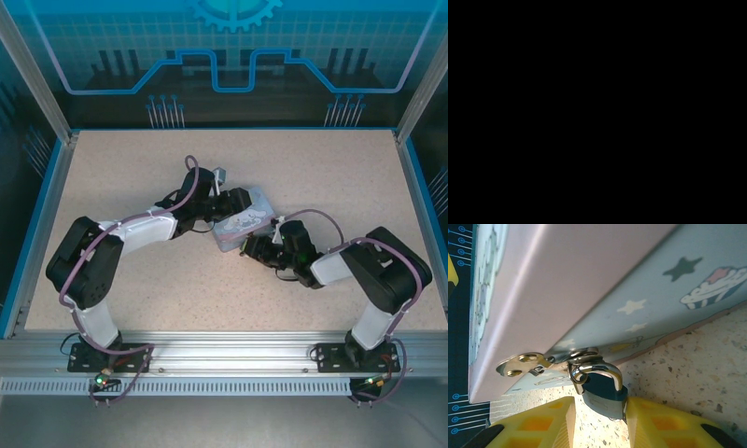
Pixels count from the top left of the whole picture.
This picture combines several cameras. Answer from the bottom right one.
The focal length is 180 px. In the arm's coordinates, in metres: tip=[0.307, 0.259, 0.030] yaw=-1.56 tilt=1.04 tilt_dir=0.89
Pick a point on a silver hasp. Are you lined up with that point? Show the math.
Silver hasp: pixel (525, 360)
Going straight down, the gripper lands at: (602, 405)
Gap right in the picture ≈ 0.012 m, ignoring height (the point only appears left of the landing spot because of the viewpoint)
Gap up in the picture ≈ 0.023 m
Picture right, in the arm's axes = (cos(yaw), sin(yaw)) = (cos(-1.56), sin(-1.56)) = (0.011, -1.000)
Picture up, in the arm's axes = (-sin(yaw), cos(yaw)) = (1.000, 0.011)
Move = gap right * picture right + gap up * picture up = 0.012 * (0.011, -1.000) + 0.023 * (1.000, 0.011) = (0.023, -0.012) m
Target = tip + move = (0.307, 0.259) + (0.023, -0.012) = (0.330, 0.247) m
Distance to move = sqrt(0.023^2 + (-0.012)^2) = 0.026 m
Lined up (within 0.02 m)? 0.026 >= 0.02, so no
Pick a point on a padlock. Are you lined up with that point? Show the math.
Padlock: pixel (603, 391)
Going straight down, the gripper lands at: (602, 405)
Gap right in the picture ≈ 0.002 m
Gap up in the picture ≈ 0.007 m
Picture right, in the arm's axes = (cos(yaw), sin(yaw)) = (cos(-1.56), sin(-1.56)) = (0.011, -1.000)
Picture up, in the arm's axes = (-sin(yaw), cos(yaw)) = (1.000, 0.011)
Move = gap right * picture right + gap up * picture up = 0.002 * (0.011, -1.000) + 0.007 * (1.000, 0.011) = (0.007, -0.002) m
Target = tip + move = (0.307, 0.259) + (0.007, -0.002) = (0.314, 0.257) m
Distance to move = sqrt(0.007^2 + (-0.002)^2) = 0.007 m
Lined up (within 0.02 m)? 0.007 < 0.02, so yes
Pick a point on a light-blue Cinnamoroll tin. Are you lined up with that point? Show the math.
Light-blue Cinnamoroll tin: pixel (570, 285)
Going straight down, the gripper lands at: (602, 405)
Gap right in the picture ≈ 0.046 m, ignoring height (the point only appears left of the landing spot because of the viewpoint)
Gap up in the picture ≈ 0.038 m
Picture right, in the arm's axes = (cos(yaw), sin(yaw)) = (cos(-1.56), sin(-1.56)) = (0.011, -1.000)
Picture up, in the arm's axes = (-sin(yaw), cos(yaw)) = (1.000, 0.011)
Move = gap right * picture right + gap up * picture up = 0.046 * (0.011, -1.000) + 0.038 * (1.000, 0.011) = (0.039, -0.046) m
Target = tip + move = (0.307, 0.259) + (0.039, -0.046) = (0.346, 0.213) m
Distance to move = sqrt(0.039^2 + (-0.046)^2) = 0.060 m
Lined up (within 0.02 m)? 0.060 >= 0.02, so no
